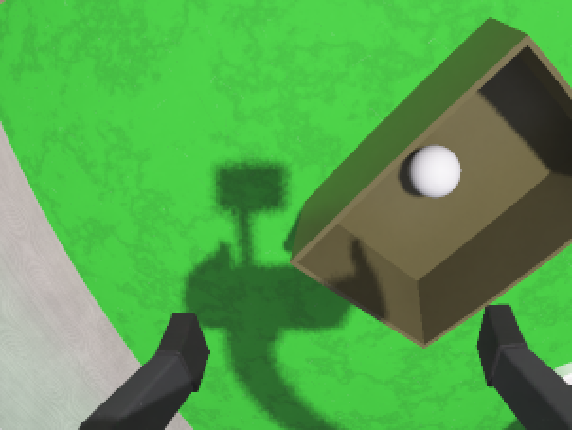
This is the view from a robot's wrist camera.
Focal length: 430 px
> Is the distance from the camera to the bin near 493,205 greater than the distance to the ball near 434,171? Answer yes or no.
yes
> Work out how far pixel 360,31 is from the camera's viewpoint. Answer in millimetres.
Estimated at 282 mm.
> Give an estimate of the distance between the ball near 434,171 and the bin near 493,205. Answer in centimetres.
Around 8.7 cm.
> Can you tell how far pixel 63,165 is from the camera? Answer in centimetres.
About 38.7 cm.
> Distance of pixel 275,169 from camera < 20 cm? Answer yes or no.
no
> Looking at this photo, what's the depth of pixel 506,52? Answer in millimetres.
I'd say 198 mm.
